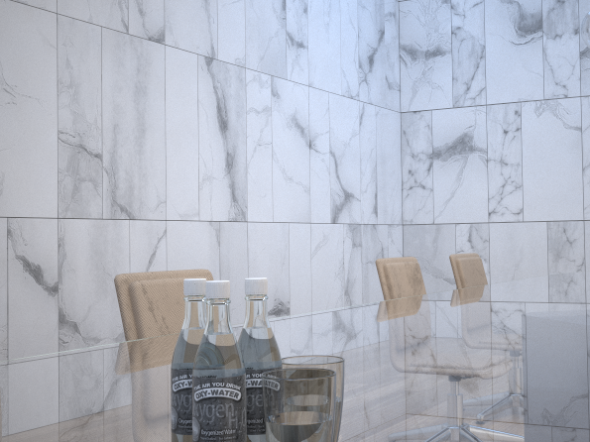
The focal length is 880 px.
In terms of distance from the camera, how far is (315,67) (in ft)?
26.7

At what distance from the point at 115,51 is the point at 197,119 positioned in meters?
0.94

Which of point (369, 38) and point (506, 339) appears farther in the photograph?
point (369, 38)

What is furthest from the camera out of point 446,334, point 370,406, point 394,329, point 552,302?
point 552,302

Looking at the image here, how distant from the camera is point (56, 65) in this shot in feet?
17.9

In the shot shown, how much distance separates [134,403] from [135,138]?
476 cm

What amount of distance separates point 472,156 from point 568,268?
156 centimetres

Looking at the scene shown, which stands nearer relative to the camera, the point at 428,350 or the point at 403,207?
the point at 428,350

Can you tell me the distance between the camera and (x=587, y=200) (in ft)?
28.3

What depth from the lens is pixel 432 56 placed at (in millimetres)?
9521

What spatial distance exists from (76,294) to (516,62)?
17.9ft

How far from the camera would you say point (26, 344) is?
5206 millimetres

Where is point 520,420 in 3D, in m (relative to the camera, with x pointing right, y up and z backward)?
(0.31, -0.28, -1.20)

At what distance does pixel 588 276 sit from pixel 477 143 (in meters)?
4.02

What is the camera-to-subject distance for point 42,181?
17.5 ft

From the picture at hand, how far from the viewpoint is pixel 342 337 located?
2.30m

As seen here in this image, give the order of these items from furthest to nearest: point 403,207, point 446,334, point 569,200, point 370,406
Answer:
point 403,207
point 569,200
point 446,334
point 370,406

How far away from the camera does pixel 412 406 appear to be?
132 centimetres

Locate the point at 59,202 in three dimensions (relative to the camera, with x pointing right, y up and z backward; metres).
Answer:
(-1.42, 0.11, -5.45)

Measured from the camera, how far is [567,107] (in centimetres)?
874

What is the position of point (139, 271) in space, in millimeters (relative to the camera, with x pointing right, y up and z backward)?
(-1047, -338, -6034)

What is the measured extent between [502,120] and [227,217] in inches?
143

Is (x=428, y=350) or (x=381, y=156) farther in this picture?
(x=381, y=156)
